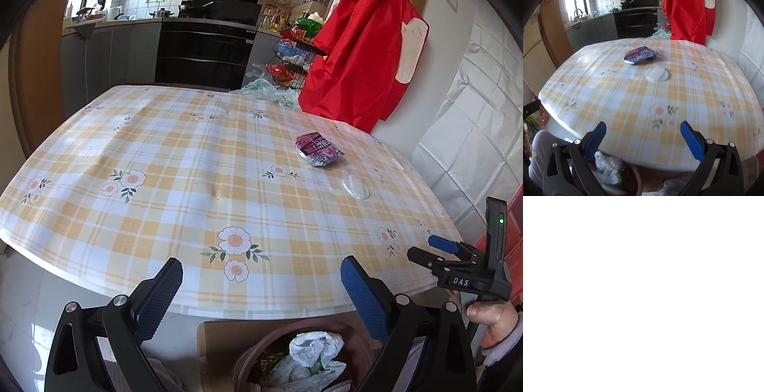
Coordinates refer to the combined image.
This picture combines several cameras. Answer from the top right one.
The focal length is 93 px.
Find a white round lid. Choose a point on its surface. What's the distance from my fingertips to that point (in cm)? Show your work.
Where the fingertips would meet: at (644, 122), depth ≈ 12.9 cm
White round lid: at (657, 74), depth ≈ 26.1 cm
Ahead = object depth − fingertip depth = 26.1 − 12.9 = 13.2 cm
Right of the fingertips ≈ 3.9 cm
Down from the fingertips ≈ -10.1 cm
Straight-line distance = √(ahead² + right² + down²) = √(13.2² + 3.9² + (-10.1)²) = 17.1 cm
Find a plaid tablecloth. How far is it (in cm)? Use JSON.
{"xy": [688, 93], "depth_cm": 21.9}
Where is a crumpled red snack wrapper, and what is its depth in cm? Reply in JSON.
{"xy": [640, 57], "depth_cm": 30.1}
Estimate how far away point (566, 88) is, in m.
0.274
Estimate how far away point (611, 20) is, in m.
1.408
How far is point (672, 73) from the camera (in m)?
0.270
